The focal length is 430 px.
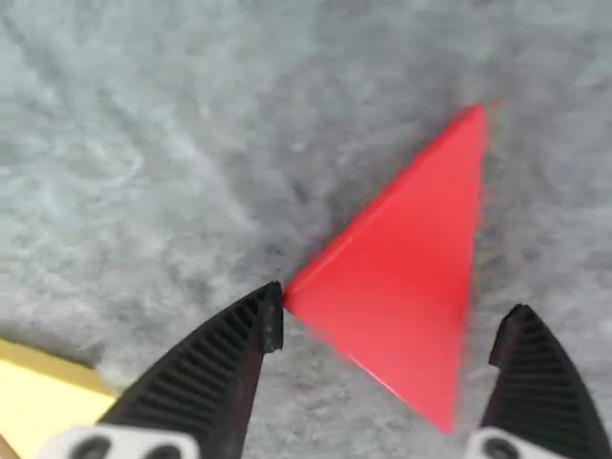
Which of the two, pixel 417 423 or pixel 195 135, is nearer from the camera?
pixel 195 135

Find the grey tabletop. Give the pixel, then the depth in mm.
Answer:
(142, 143), 110 mm

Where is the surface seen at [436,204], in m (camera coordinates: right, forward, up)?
(0.030, 0.107, 0.006)

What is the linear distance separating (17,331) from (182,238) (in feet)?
0.204

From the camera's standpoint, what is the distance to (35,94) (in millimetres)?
107

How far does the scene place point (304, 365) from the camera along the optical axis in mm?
133

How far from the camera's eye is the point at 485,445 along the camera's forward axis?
74 mm

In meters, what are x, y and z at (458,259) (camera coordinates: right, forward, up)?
(0.037, 0.112, -0.008)

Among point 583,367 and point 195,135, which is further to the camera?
point 583,367

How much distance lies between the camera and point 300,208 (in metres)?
0.115

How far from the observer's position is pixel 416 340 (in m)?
0.120

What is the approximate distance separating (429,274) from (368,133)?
0.131 feet

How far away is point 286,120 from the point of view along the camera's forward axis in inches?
4.23

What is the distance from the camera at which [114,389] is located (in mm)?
138

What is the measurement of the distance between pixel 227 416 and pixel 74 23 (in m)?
0.094

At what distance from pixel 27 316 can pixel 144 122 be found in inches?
2.82

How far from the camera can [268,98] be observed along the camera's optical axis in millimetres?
106
